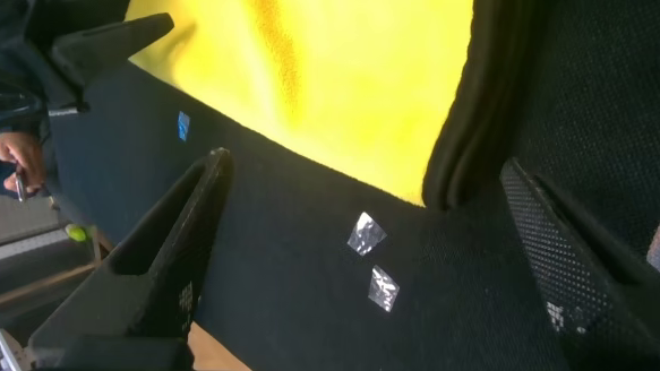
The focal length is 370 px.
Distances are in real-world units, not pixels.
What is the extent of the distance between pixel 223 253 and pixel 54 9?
22.8 centimetres

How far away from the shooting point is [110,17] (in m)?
0.285

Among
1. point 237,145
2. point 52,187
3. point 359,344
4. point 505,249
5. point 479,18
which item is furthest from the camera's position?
point 52,187

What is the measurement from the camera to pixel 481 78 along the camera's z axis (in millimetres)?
154

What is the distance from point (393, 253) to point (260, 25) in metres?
0.163

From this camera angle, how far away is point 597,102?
145 millimetres

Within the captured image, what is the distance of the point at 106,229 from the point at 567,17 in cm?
56.0

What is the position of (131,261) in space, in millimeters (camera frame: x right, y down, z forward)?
(-45, 17, 84)

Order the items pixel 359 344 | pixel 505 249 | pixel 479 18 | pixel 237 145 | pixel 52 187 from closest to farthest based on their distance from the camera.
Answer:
pixel 479 18, pixel 505 249, pixel 359 344, pixel 237 145, pixel 52 187

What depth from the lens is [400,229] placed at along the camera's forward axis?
217 mm

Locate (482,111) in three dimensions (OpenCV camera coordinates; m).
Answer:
(0.068, -0.033, 0.162)

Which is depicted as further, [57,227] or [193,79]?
[57,227]

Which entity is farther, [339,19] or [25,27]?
[25,27]

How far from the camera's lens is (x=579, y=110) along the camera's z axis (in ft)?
0.490

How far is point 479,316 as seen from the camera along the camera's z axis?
7.82 inches

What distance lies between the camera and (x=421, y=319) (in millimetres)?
223

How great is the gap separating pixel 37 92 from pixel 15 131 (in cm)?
98.4

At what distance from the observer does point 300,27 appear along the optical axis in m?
0.216

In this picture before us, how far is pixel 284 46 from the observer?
0.735ft

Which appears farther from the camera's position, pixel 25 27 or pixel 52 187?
pixel 52 187

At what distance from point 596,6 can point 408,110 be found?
0.284 ft

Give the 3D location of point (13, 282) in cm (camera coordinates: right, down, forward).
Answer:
(-179.2, 54.7, 209.2)

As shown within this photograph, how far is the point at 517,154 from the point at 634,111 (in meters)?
0.045
